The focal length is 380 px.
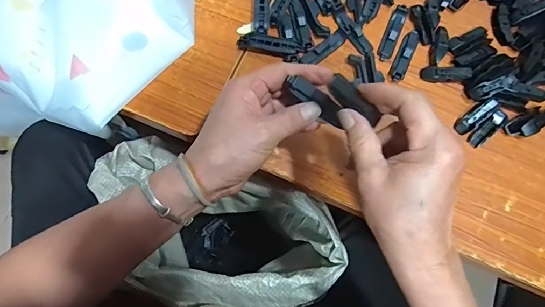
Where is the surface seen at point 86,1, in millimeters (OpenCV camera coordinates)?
(-216, -177, 432)

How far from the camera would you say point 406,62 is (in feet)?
1.489

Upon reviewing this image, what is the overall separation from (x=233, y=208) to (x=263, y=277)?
0.522ft

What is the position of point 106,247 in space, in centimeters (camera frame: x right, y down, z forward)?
(-13.2, 7.4, 30.4)

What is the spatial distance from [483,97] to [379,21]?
0.495 ft

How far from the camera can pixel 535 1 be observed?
0.467m

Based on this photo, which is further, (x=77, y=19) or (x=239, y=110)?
(x=77, y=19)

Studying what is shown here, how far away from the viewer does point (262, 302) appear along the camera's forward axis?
18.20 inches

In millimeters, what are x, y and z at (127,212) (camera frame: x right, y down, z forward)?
(-115, 46, 302)

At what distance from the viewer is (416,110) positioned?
0.262 m

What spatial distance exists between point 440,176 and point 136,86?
338mm

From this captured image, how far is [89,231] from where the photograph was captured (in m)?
0.294

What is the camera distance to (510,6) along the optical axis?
472 mm

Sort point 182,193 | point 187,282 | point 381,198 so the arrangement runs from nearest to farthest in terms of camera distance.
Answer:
point 381,198 < point 182,193 < point 187,282

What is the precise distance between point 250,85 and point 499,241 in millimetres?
310

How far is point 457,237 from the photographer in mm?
414

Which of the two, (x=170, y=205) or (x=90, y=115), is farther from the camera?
(x=90, y=115)

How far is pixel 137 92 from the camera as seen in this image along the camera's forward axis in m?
0.437

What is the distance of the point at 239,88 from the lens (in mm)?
308

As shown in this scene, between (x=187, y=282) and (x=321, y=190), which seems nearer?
(x=321, y=190)

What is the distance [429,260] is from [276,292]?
23.8 centimetres

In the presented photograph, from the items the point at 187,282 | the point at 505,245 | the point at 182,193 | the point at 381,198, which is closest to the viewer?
the point at 381,198

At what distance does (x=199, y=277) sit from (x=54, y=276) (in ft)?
0.625
